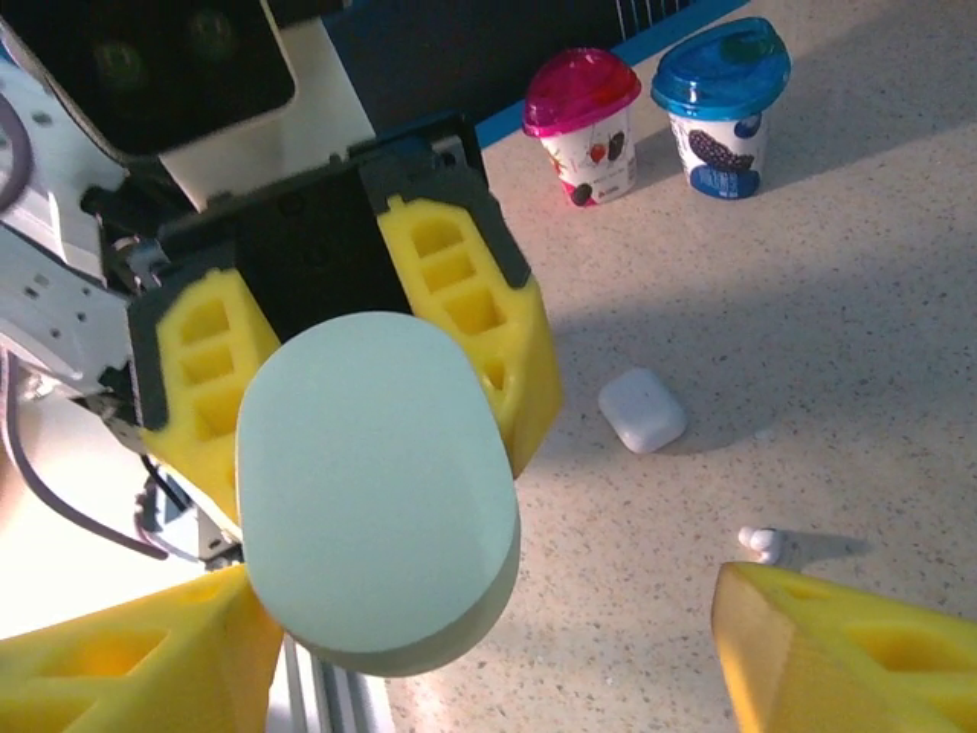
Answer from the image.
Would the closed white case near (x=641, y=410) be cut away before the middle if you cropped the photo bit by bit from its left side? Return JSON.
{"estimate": "no"}
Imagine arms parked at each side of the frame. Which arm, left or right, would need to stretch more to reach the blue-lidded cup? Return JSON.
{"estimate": "left"}
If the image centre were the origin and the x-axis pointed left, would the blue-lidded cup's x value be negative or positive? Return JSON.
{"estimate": "negative"}
